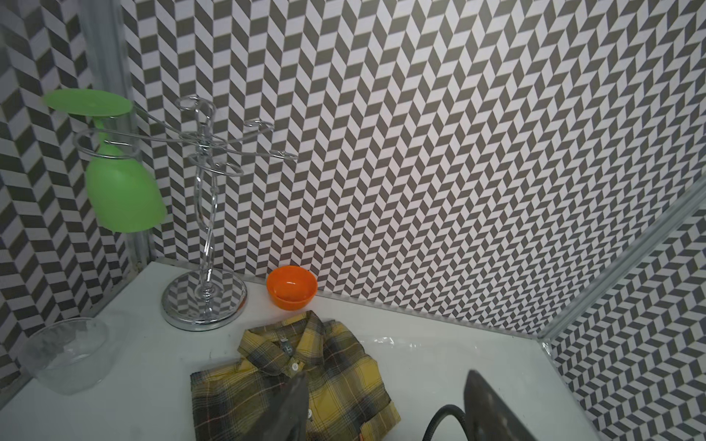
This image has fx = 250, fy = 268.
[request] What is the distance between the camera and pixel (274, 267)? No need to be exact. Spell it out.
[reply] sixty-one centimetres
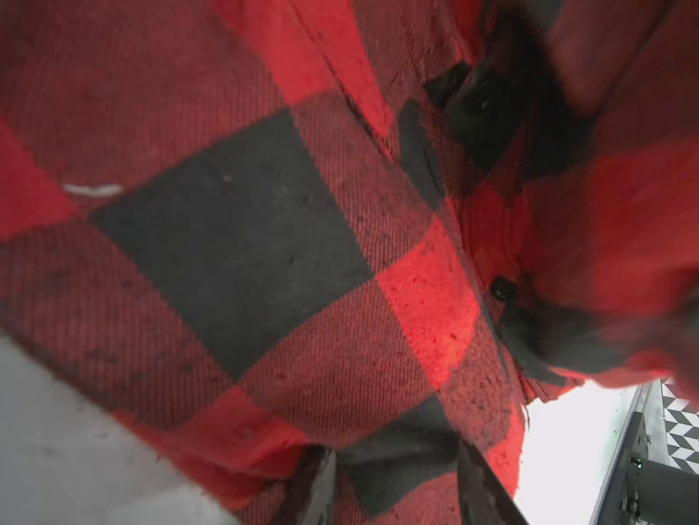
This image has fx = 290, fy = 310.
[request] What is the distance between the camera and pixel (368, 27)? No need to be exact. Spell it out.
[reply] eight centimetres
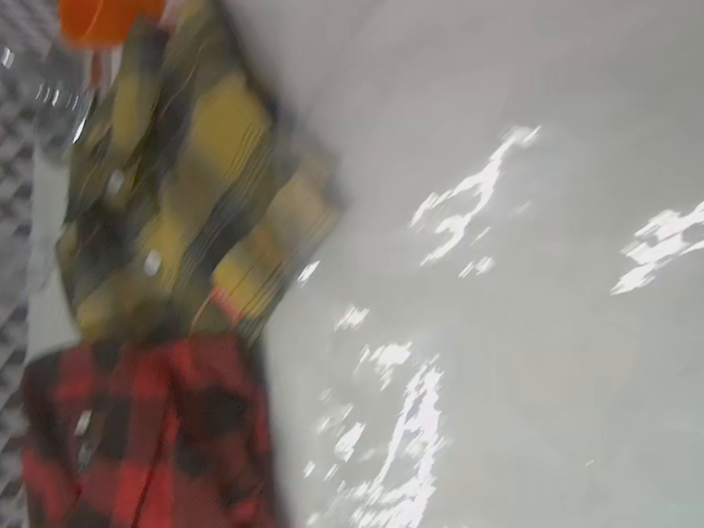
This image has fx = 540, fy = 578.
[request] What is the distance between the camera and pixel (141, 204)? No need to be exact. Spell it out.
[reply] thirty-eight centimetres
